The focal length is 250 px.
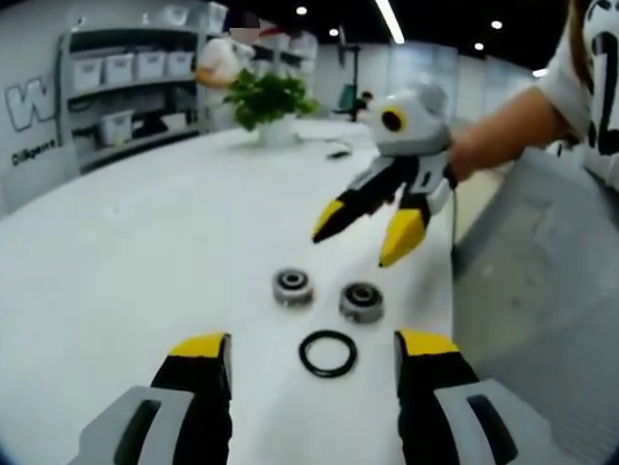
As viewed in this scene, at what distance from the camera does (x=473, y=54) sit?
10.663ft

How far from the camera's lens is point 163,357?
0.546 ft

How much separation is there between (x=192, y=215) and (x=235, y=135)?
96.5 cm

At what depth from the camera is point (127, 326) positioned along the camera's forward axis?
0.185m

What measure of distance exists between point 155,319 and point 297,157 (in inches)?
25.51

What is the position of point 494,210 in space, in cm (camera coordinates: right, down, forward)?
(25.4, -2.6, 26.9)

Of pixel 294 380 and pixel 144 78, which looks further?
pixel 144 78

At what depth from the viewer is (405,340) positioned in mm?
95

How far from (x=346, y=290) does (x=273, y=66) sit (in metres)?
3.843

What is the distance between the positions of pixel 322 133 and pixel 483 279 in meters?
1.138

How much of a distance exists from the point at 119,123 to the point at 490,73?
6142 millimetres

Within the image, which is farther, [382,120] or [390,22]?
[390,22]

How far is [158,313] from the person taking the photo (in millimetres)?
208

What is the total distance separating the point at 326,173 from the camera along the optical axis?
60.5cm

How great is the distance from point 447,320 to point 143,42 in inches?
115.30

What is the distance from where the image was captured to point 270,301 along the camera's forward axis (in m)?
0.239

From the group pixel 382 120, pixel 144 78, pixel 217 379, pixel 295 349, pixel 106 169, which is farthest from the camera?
pixel 144 78

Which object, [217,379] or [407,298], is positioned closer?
[217,379]

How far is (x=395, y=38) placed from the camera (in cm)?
377.6

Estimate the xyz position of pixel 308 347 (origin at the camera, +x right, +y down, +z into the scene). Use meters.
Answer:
(-0.001, 0.097, 0.194)

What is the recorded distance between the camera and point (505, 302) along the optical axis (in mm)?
196

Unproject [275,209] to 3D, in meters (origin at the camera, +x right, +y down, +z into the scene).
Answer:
(-0.058, -0.039, 0.418)

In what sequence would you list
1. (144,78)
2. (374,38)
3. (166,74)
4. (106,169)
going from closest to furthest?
(106,169) < (144,78) < (166,74) < (374,38)
